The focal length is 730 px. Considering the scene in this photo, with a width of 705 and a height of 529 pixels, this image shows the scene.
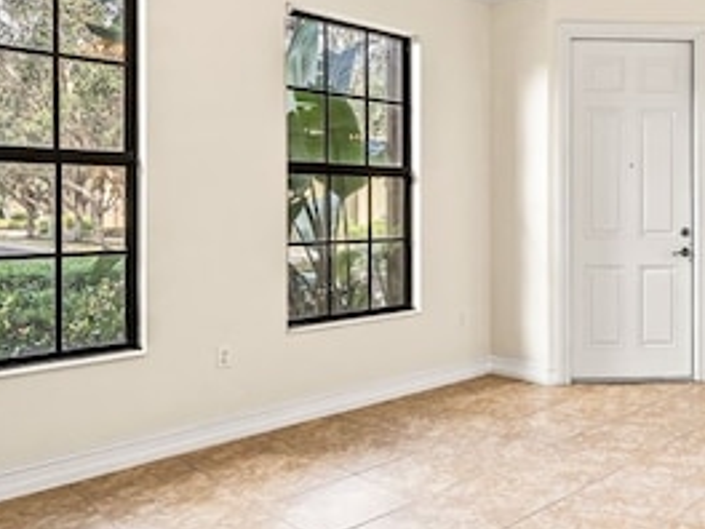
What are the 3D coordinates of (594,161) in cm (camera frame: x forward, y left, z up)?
(471, -165, 70)

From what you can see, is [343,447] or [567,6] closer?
[343,447]

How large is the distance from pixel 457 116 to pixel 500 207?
0.71 meters

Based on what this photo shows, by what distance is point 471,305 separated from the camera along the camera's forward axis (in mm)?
5119

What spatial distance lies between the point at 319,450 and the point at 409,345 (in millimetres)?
1161

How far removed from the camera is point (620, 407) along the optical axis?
13.7 ft

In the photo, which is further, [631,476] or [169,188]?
[169,188]

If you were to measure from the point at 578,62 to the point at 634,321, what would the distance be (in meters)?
1.82

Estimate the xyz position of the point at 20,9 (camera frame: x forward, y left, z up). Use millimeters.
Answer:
(3553, 1378, 1124)

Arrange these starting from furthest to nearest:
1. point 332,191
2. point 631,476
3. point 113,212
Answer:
point 332,191 > point 113,212 > point 631,476

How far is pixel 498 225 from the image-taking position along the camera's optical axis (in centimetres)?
511

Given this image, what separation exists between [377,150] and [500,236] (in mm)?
1099

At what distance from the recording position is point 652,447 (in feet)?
11.4

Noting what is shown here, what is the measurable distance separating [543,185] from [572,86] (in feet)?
2.31

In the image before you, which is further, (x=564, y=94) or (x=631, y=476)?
(x=564, y=94)

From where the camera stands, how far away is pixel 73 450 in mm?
3689

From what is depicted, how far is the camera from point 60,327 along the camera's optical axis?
12.2 ft

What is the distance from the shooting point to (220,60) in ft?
13.0

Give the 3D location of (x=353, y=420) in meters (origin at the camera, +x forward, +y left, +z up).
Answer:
(4.32, -0.05, -0.87)

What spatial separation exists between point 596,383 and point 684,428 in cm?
104

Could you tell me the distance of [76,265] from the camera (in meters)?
3.75

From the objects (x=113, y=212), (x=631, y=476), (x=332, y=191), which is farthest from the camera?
(x=332, y=191)

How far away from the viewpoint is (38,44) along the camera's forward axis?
11.8 feet
